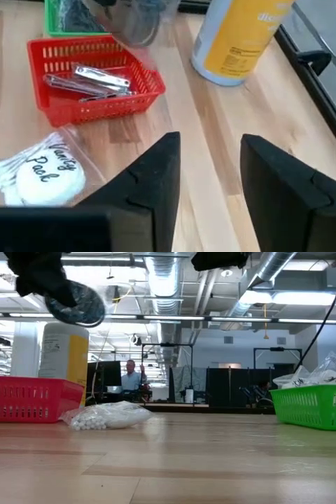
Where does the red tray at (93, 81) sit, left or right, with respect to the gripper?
left

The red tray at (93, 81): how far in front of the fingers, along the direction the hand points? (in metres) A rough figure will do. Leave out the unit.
0.31

